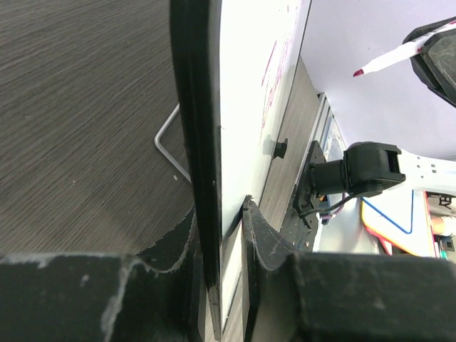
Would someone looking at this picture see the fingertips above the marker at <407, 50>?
No.
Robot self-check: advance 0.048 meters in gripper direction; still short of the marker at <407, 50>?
yes
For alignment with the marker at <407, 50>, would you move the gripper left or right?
From what I can see, right.
